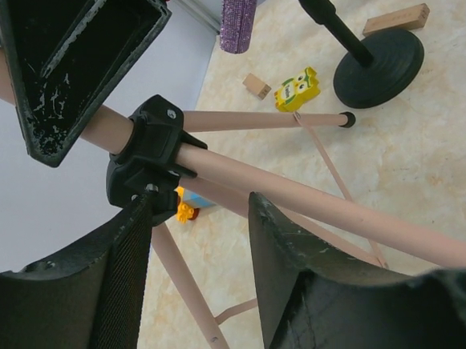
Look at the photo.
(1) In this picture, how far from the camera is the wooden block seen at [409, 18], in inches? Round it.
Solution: Roughly 16 inches.
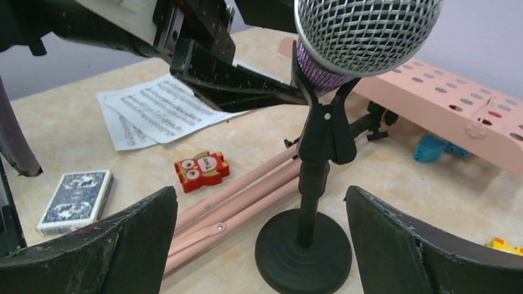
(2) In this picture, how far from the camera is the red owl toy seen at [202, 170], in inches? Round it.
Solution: Roughly 17 inches.
